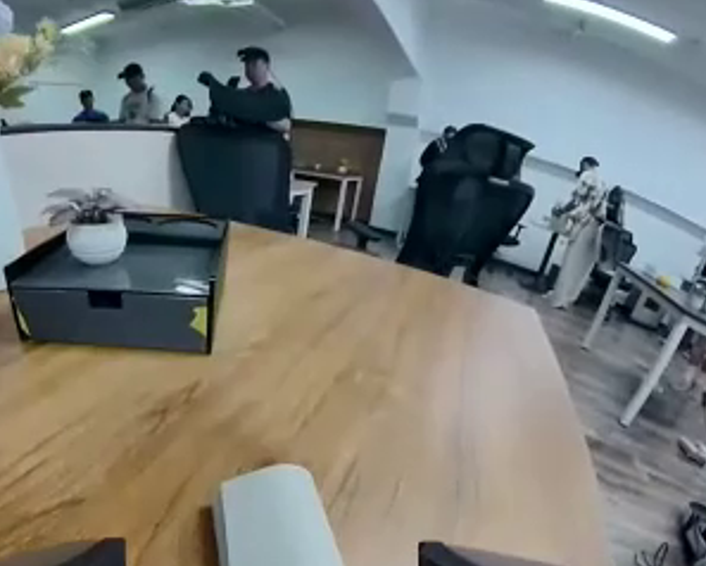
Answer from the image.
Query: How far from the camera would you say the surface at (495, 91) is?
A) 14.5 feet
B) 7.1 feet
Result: A
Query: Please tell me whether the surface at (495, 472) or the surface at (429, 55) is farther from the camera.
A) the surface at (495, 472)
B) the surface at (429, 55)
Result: B
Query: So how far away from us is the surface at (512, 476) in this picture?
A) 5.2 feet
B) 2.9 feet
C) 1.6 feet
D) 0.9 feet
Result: D
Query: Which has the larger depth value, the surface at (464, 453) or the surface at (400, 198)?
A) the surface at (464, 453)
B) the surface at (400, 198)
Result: B
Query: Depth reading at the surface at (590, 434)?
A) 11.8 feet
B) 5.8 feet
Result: B
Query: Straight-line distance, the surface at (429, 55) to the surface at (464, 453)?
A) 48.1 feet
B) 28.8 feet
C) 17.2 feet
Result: C
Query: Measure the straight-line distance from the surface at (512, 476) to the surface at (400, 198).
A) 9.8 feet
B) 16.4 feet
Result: B
